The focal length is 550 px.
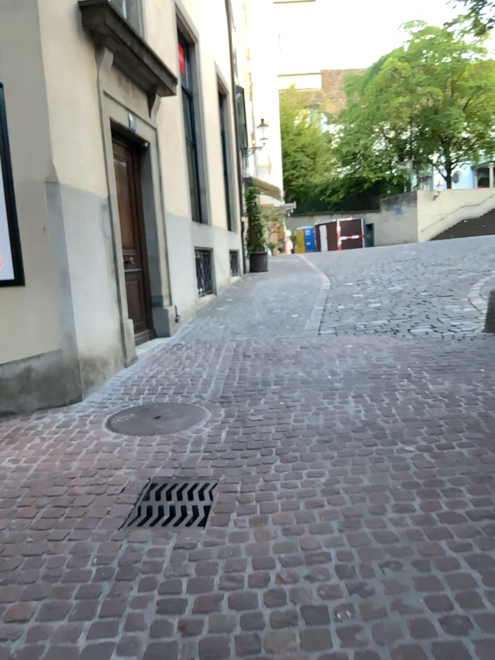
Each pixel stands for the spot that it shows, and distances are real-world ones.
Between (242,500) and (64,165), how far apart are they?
2936 millimetres

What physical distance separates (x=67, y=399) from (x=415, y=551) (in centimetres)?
303

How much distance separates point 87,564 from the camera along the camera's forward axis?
2.19 m

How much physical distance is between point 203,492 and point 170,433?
906 mm

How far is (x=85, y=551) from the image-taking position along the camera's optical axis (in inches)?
89.7

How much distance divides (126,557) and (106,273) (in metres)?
3.13

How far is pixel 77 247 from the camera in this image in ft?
14.8

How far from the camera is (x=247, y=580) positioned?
2.01 metres

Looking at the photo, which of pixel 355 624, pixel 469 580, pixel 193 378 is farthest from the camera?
pixel 193 378

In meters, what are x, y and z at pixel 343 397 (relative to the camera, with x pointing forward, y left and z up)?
(4.03, -0.70, -0.54)

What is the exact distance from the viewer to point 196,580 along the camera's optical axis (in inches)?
80.4

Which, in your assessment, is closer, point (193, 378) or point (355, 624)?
point (355, 624)

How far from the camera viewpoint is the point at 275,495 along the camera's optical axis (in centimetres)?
267

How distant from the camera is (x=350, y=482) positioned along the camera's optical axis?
271 cm

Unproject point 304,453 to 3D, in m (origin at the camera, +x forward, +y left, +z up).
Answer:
(3.12, -0.33, -0.74)

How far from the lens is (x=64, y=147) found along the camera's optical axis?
4.25 m

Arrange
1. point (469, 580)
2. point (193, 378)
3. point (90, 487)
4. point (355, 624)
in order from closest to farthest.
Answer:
point (355, 624), point (469, 580), point (90, 487), point (193, 378)

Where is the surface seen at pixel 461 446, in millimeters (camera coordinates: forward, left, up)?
(2979, -1157, -663)

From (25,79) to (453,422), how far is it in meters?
3.75

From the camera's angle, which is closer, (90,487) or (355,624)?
(355,624)

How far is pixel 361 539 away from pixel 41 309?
9.92 feet

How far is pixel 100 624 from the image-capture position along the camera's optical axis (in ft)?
6.04

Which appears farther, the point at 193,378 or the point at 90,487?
the point at 193,378
